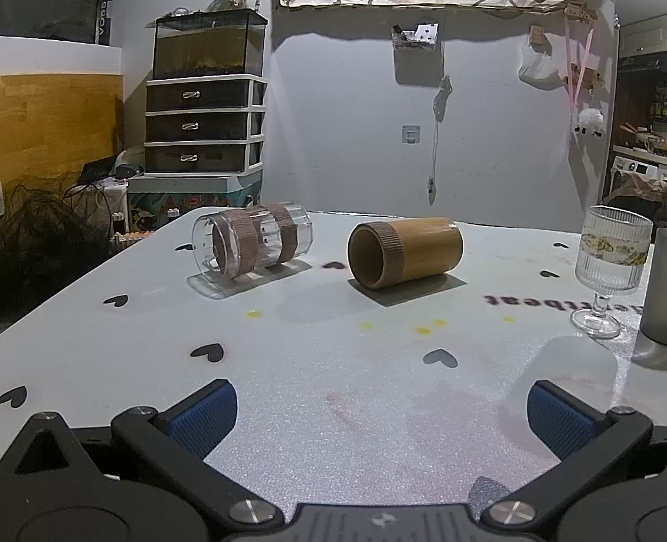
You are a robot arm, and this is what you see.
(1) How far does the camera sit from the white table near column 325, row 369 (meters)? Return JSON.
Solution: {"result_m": 0.337}
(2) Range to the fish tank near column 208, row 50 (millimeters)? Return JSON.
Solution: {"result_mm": 1132}
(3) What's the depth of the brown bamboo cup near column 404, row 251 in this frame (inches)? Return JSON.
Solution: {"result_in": 18.1}
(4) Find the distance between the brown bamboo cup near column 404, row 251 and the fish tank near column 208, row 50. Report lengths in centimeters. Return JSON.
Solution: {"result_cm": 101.6}
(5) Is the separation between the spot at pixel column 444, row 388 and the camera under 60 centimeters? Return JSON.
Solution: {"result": true}
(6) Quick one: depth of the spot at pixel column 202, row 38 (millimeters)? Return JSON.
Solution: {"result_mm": 1122}
